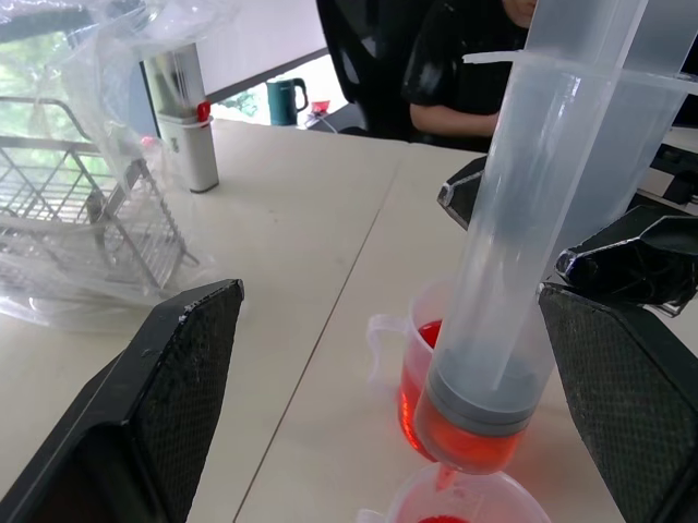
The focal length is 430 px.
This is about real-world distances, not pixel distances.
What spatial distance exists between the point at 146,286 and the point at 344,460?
20.6cm

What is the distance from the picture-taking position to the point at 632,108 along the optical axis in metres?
0.10

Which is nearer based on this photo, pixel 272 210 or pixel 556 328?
pixel 556 328

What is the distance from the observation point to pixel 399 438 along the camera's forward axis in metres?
0.31

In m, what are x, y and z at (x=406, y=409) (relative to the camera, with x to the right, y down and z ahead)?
(0.039, 0.102, 0.300)

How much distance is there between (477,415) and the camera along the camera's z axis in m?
0.16

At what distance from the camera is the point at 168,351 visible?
0.07 m

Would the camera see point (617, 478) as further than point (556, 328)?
No

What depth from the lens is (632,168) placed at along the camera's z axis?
0.11 m

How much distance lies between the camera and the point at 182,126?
20.71 inches

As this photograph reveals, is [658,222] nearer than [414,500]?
Yes

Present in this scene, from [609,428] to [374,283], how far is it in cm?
37.1

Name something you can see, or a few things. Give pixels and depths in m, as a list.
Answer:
- little red liquid [470,438]: 0.172 m

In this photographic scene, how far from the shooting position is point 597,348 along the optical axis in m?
0.08

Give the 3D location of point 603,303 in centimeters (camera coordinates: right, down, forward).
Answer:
(4.7, 0.7, 7.9)

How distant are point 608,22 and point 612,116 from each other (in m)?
0.02

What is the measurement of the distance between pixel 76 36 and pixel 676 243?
0.34m

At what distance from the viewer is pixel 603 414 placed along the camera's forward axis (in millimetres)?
74
